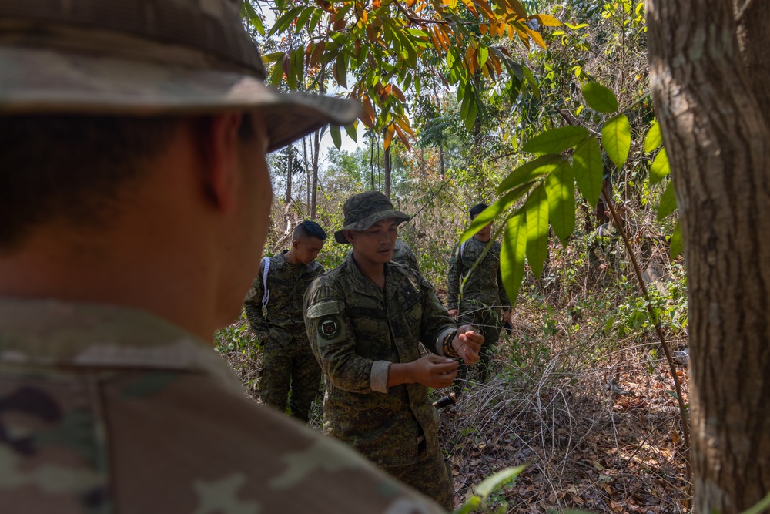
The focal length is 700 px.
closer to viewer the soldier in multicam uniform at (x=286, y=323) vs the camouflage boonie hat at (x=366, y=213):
The camouflage boonie hat.
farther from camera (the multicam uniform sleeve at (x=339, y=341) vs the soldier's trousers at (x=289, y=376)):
The soldier's trousers.
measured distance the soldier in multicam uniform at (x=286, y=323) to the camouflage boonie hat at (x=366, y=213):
1.31 m.
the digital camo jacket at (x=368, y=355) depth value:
2.28 m.
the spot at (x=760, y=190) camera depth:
1.08 m.
